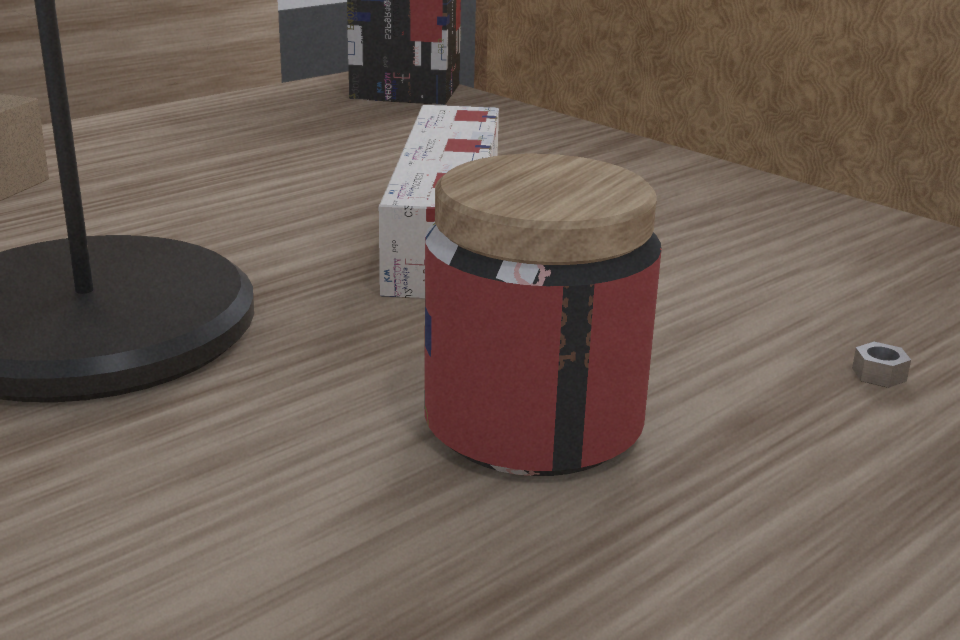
Prompt: What's the z-distance of the jar at (539, 311) from the camera?
Response: about 36.9cm

Prompt: If you measured from the camera, would the spot at (910, 95) or the nut at (881, 364) be closer?
Response: the nut at (881, 364)

Prompt: Between the jar at (539, 311) and the nut at (881, 364), how far is it?
Response: about 17.4cm

Prompt: What distance is the spot at (416, 286) from the camera at?
Response: about 53.3cm

Prompt: For this image, determine the depth of the spot at (626, 184).
Response: about 39.6cm

Prompt: What's the depth to the spot at (703, 582)?
Response: about 35.1cm

